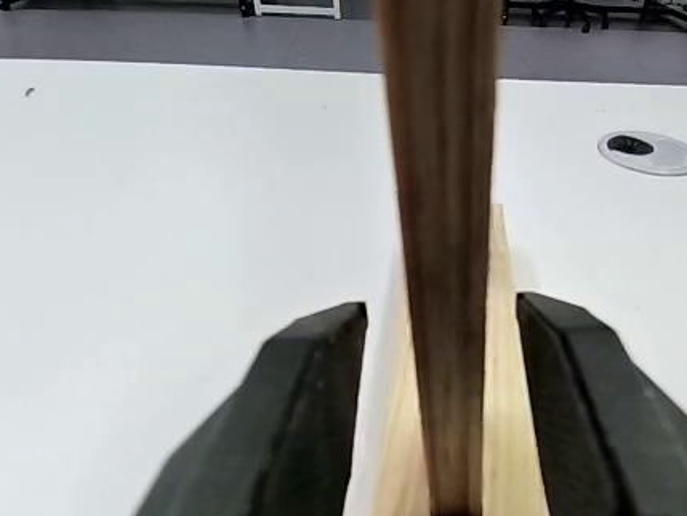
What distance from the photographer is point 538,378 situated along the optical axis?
0.08 m

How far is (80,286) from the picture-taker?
0.22m

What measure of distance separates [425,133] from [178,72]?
41.2cm

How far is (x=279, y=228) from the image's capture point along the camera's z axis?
0.25m

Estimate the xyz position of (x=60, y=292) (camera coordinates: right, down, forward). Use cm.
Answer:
(-11.7, 1.5, 22.0)

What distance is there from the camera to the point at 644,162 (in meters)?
0.29

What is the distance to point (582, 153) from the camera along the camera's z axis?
29.7 centimetres

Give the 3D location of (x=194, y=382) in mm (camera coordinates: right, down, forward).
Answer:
(-52, 44, 176)

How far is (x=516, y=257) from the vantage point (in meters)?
0.21

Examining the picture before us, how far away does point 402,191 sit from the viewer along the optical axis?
0.198 ft

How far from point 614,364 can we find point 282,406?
0.05m

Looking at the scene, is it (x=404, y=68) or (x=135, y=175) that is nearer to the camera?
(x=404, y=68)

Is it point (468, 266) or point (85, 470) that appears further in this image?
point (85, 470)

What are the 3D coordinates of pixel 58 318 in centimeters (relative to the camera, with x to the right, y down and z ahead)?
(-11.1, 2.4, 20.7)

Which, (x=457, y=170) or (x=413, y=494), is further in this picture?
(x=413, y=494)

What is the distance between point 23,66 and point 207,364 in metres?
0.37

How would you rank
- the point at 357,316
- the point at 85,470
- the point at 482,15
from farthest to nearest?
1. the point at 85,470
2. the point at 357,316
3. the point at 482,15

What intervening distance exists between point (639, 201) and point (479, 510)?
22.1cm

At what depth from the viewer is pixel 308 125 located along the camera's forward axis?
1.141 ft

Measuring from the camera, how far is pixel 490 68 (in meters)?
0.05

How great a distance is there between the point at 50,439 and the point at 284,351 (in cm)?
12.8

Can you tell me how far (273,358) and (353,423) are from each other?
0.082ft

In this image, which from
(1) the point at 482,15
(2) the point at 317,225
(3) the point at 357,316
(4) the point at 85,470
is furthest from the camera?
(2) the point at 317,225
